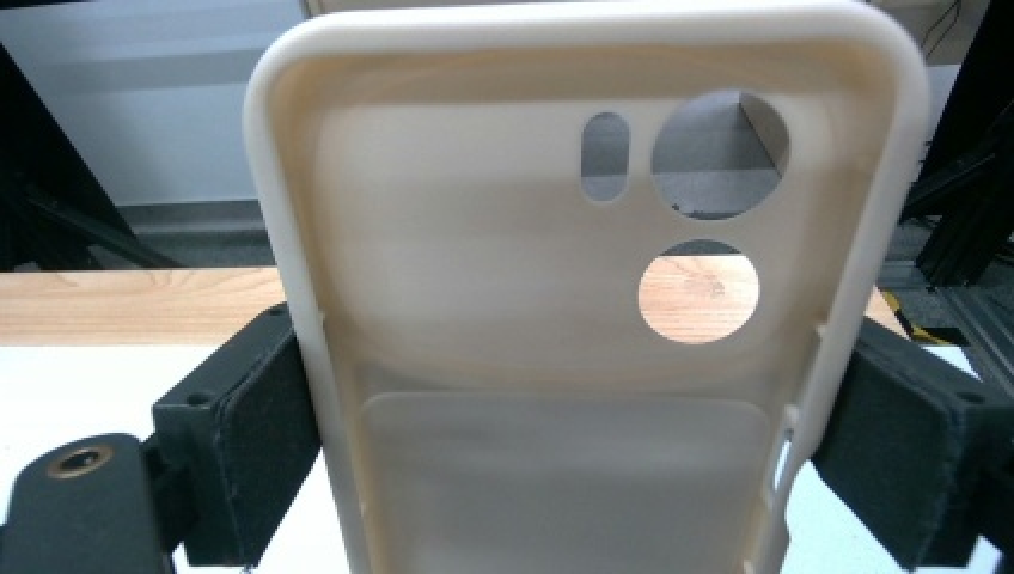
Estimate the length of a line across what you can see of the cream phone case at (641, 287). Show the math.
Physical size: about 7.7 cm
Edge pixels: (285, 287), (871, 287)
Size in the image = 871 - 285 = 586 px
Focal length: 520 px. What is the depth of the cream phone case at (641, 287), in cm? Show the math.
Distance from the camera = focal length * physical size / size in the image = 520 * 7.7 / 586 = 6.8 cm
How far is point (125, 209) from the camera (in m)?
1.60
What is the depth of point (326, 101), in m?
0.06
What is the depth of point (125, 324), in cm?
37.0
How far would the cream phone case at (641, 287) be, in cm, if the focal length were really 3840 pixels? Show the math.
Distance from the camera = focal length * physical size / size in the image = 3840 * 7.7 / 586 = 50.5 cm
